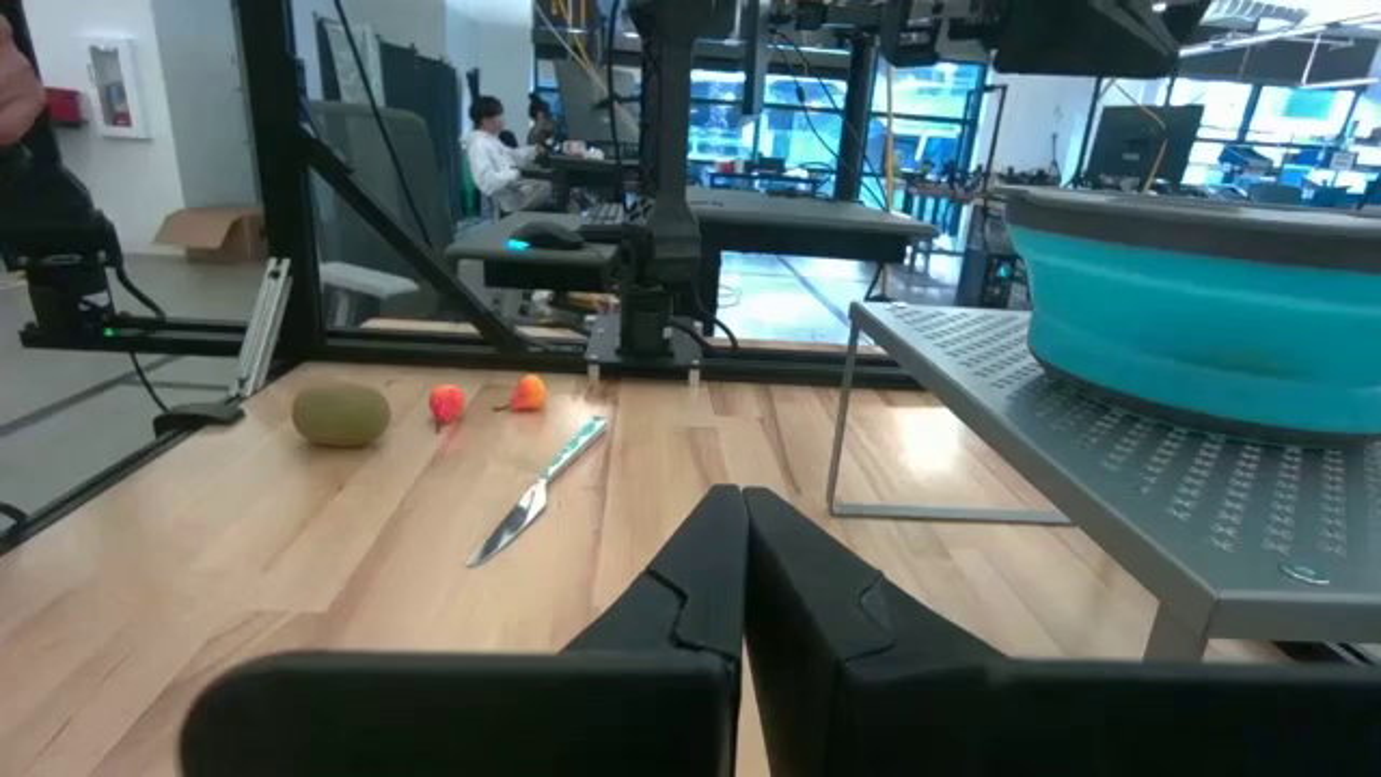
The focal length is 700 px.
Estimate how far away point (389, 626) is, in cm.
36.1
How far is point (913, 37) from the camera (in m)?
0.357
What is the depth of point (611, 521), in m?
0.477
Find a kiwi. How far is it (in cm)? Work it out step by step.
Pixel: (342, 413)
Edges: (342, 383), (342, 445)
Span in pixels = 445 - 383 = 62 px
Real span ~ 4.9 cm
Distance from the camera = focal length * real span / span in pixels = 700 * 4.9 / 62 = 55.3 cm
